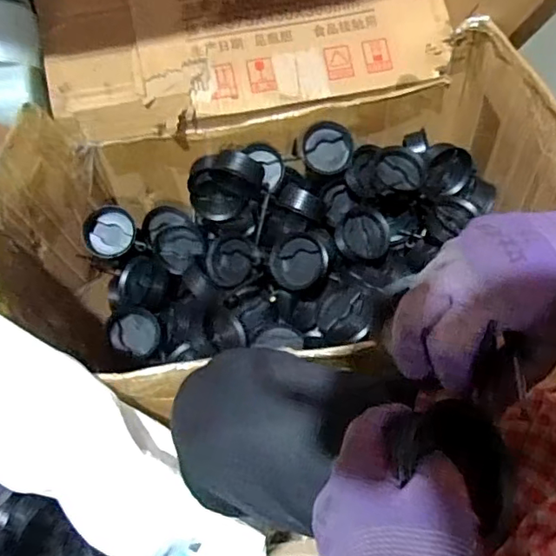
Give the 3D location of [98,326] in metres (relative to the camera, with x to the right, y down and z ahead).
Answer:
(-0.262, 0.070, 0.807)

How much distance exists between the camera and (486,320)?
26.4 cm

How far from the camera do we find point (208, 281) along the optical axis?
2.487ft

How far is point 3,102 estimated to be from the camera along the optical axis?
0.706 meters

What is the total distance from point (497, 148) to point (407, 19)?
0.733 ft

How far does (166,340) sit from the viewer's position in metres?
0.794

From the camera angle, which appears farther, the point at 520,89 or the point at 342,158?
the point at 342,158

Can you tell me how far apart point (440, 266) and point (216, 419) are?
17.9 centimetres

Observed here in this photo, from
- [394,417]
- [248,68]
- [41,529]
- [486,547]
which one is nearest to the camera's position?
[486,547]

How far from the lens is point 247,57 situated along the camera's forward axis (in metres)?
0.759

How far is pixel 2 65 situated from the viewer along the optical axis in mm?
704

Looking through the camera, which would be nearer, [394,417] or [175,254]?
[394,417]

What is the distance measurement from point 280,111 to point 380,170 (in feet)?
0.535

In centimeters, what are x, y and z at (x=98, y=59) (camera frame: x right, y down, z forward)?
(-24.2, -29.5, 74.5)

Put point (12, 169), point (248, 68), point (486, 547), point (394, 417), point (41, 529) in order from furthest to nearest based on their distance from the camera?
1. point (248, 68)
2. point (12, 169)
3. point (41, 529)
4. point (394, 417)
5. point (486, 547)

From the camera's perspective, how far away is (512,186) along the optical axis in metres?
0.730

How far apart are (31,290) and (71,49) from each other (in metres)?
0.333

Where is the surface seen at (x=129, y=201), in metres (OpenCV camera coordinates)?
(-0.234, -0.121, 0.867)

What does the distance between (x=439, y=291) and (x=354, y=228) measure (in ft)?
1.641

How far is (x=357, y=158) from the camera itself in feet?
2.590

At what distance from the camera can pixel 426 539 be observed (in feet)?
0.762

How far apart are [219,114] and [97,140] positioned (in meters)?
0.168

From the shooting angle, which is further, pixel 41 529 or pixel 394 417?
pixel 41 529
